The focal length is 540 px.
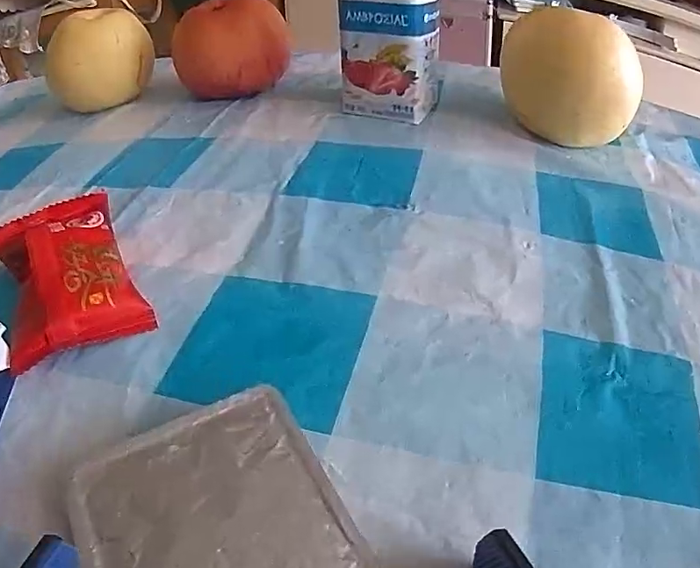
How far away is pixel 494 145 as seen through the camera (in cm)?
27.3

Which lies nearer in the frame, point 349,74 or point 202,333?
point 202,333

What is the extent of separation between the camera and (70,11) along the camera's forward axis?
46.92 inches

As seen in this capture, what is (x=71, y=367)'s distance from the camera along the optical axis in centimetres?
16.0

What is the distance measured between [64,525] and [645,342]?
0.619 feet

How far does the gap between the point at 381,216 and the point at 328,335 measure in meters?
0.07

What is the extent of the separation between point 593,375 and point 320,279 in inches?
3.82

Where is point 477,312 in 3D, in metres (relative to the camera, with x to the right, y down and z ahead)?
(0.042, 0.008, 0.176)

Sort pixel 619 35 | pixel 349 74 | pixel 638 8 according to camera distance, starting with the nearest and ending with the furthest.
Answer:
pixel 619 35
pixel 349 74
pixel 638 8

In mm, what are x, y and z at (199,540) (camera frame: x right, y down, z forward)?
(-33, 57, 108)

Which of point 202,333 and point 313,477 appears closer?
point 313,477

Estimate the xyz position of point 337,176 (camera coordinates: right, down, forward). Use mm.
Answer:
(-5, -49, 246)

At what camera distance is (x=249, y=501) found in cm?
11.5

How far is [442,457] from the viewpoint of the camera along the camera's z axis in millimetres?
134

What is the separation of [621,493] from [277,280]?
131 millimetres

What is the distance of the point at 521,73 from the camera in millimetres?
264

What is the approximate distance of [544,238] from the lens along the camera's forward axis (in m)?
0.21

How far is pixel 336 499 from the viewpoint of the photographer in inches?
4.59

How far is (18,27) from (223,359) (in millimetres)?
1557

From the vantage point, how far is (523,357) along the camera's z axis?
0.16 meters

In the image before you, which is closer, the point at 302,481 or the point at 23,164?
the point at 302,481

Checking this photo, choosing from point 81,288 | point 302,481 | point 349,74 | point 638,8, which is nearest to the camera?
point 302,481

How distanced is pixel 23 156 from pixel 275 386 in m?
0.27
